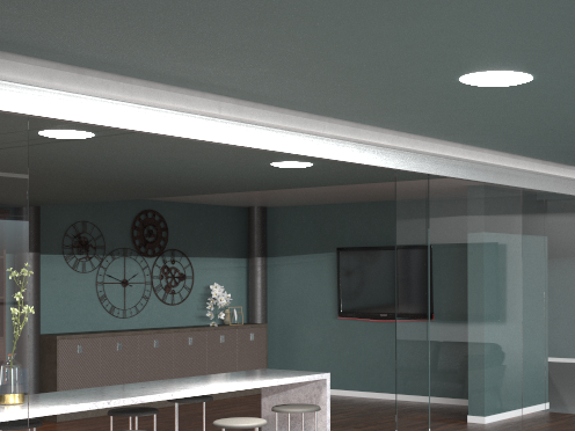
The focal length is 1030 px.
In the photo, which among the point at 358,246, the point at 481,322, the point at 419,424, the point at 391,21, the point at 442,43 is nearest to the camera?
the point at 391,21

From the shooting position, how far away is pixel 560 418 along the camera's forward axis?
20.1ft

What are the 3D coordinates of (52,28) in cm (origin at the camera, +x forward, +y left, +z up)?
(286, 62, 50)

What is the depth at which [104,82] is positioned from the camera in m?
3.48

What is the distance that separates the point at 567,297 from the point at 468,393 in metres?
1.29

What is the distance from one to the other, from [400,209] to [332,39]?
208 cm

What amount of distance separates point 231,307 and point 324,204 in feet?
5.28

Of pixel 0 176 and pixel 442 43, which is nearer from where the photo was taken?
pixel 442 43

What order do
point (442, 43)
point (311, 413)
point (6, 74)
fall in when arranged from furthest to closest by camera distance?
point (311, 413)
point (6, 74)
point (442, 43)

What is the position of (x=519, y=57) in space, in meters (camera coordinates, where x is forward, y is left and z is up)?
(3.10, -0.71, 0.48)

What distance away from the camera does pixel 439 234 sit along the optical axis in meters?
5.16

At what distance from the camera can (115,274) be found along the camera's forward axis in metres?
11.1

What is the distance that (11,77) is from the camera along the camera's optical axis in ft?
10.6

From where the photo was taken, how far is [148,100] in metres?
3.62

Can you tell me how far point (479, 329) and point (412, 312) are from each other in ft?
2.10

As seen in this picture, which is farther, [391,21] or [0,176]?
[0,176]

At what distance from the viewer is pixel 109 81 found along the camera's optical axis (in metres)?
3.50

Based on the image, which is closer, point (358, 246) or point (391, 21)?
point (391, 21)

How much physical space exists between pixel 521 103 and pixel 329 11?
153cm

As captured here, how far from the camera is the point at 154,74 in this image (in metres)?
3.48

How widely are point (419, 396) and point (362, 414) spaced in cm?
527

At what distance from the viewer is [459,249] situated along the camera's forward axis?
17.4 feet

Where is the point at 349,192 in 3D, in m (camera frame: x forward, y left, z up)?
(10.46, -0.63, 0.23)
